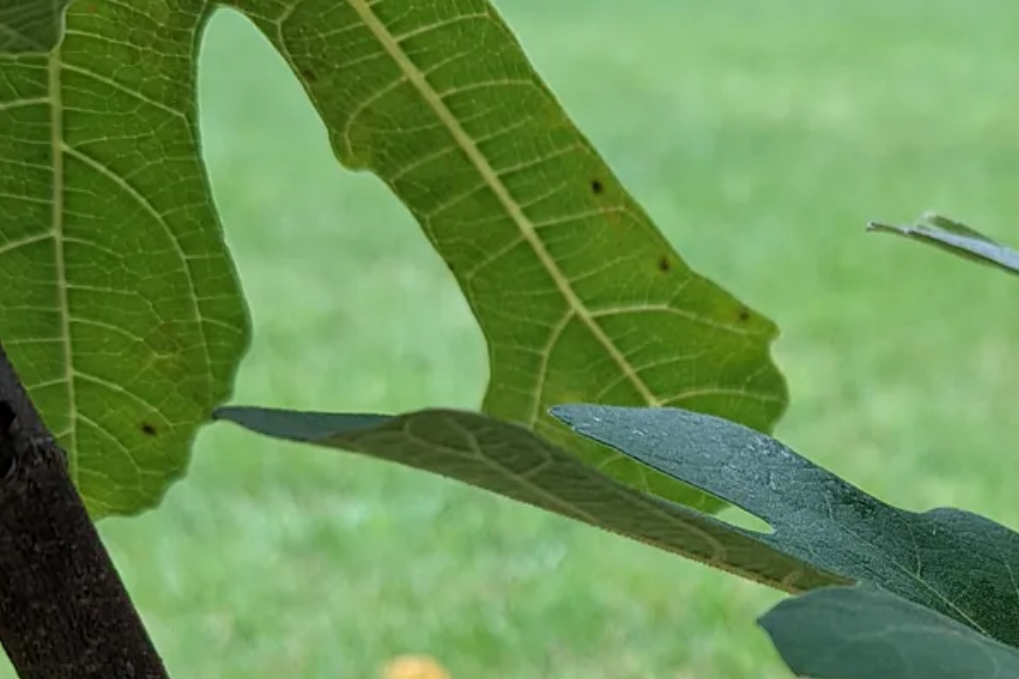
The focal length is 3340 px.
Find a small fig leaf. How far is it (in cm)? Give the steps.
Position in the image: (534, 479)
Endpoints: (233, 406), (831, 578)
Size in the image = sqrt((831 - 233)^2 + (578 - 406)^2) = 622 px
True size: about 7.7 cm
Depth = focal length * true size / size in the image = 3340 * 7.7 / 622 = 41.3 cm
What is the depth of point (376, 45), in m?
0.52
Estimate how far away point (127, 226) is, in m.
0.52
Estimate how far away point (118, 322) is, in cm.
53.3
